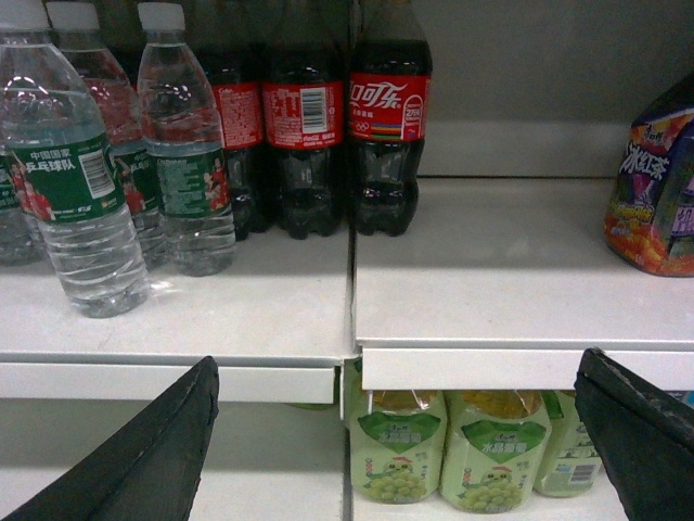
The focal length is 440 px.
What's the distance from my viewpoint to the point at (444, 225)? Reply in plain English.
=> 0.493 m.
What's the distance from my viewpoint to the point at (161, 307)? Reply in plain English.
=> 0.370 m.
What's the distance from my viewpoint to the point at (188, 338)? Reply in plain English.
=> 0.338 m.
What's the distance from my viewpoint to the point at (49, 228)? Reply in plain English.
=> 0.306 m.
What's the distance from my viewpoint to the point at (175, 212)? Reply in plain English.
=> 0.374 m.
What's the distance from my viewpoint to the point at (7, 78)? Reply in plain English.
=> 0.271 m.
